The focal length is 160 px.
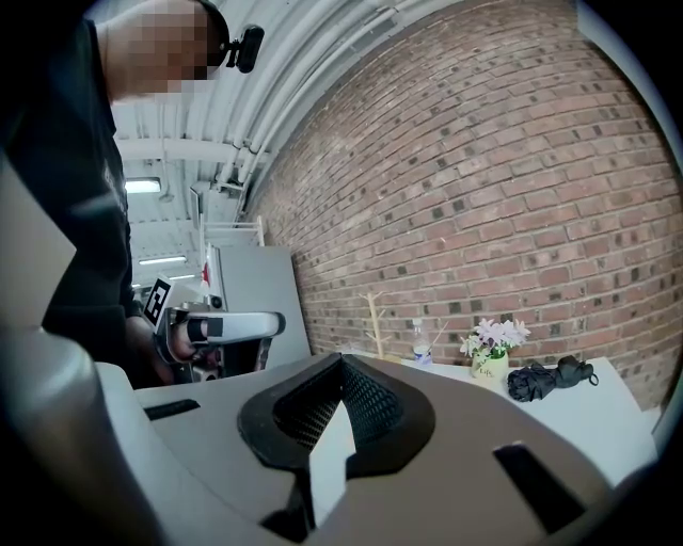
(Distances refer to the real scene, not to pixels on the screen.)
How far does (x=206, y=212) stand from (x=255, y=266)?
6.378 ft

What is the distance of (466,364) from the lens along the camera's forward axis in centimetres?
47.4

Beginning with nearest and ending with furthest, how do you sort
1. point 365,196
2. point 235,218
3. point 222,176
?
point 365,196 < point 222,176 < point 235,218

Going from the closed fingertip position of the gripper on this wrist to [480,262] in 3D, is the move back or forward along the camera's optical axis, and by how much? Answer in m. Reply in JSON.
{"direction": "forward", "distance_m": 0.330}

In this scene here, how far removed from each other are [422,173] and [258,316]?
0.701 metres

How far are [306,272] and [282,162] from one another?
109.6 centimetres

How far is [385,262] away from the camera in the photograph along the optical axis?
0.701 m

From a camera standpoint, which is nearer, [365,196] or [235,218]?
[365,196]

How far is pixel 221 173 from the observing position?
1418mm

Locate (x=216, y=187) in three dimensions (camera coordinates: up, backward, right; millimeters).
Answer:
(1115, -1609, -1615)

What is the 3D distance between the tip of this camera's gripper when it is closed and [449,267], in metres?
0.574

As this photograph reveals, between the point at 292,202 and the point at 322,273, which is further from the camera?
the point at 292,202

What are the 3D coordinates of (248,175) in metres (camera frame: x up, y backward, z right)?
(1.063, -1.435, -1.009)

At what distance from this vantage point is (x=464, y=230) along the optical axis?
1.513 ft

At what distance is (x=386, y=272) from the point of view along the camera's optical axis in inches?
27.62

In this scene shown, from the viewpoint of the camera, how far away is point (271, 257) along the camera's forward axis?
1.049m

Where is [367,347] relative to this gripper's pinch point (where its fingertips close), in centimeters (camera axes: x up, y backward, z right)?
(-35.1, -72.0, 15.1)

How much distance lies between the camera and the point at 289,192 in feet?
4.012

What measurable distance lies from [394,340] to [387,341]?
3.9 centimetres

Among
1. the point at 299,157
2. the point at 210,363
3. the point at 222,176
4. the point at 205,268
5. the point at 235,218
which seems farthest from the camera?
the point at 235,218

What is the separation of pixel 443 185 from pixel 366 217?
364mm

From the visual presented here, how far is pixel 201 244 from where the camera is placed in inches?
44.87

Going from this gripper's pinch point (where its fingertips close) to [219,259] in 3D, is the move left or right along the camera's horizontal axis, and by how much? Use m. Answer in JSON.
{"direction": "left", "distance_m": 0.702}

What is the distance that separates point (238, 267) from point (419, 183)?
1.039 metres

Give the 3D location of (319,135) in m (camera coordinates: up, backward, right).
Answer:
(0.954, -0.906, -0.151)

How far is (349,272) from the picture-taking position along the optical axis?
863 millimetres

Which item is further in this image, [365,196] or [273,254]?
[273,254]
